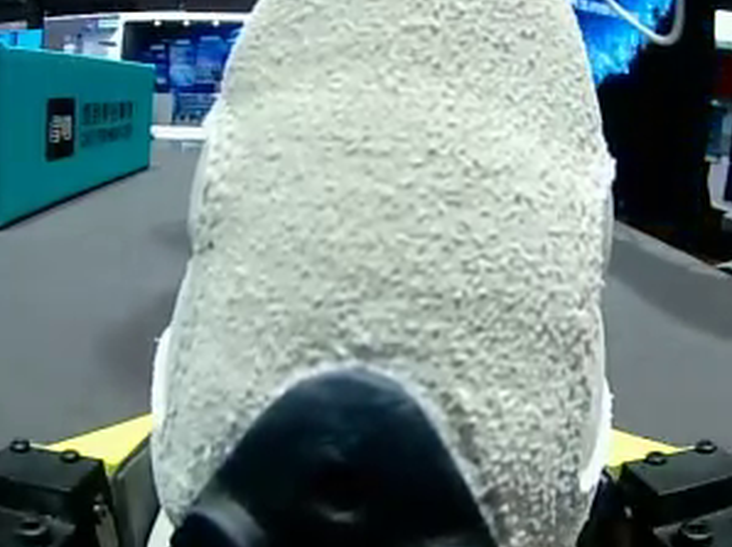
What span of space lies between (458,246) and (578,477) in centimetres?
3.3

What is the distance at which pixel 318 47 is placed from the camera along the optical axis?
0.202ft

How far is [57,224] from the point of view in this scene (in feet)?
1.176

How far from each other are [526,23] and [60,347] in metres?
0.207

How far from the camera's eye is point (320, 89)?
0.061 metres

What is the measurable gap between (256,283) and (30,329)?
19.5 cm

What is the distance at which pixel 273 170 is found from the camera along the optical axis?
0.061 m

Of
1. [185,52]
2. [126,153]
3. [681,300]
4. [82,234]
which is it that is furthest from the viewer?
[185,52]

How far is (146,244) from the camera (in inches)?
13.22

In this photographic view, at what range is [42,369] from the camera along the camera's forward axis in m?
0.170

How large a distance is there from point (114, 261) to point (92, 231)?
0.077m

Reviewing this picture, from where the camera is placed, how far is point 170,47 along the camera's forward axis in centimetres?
494.8

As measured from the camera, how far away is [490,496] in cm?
5.3

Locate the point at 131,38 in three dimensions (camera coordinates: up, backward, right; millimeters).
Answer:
(2498, -4799, -2570)

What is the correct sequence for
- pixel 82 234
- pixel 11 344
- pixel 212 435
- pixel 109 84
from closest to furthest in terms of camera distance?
pixel 212 435
pixel 11 344
pixel 82 234
pixel 109 84

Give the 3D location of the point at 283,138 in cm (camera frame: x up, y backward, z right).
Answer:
(1.6, -6.1, -1.0)

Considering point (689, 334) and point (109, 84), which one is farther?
point (109, 84)

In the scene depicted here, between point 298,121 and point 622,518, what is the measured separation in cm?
7.7

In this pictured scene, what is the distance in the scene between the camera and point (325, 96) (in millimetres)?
61

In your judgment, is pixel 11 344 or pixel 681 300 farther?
pixel 681 300

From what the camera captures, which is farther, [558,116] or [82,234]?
[82,234]

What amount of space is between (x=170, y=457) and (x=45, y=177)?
0.429 metres

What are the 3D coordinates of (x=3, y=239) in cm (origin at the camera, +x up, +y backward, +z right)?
(2.0, -31.1, -26.4)
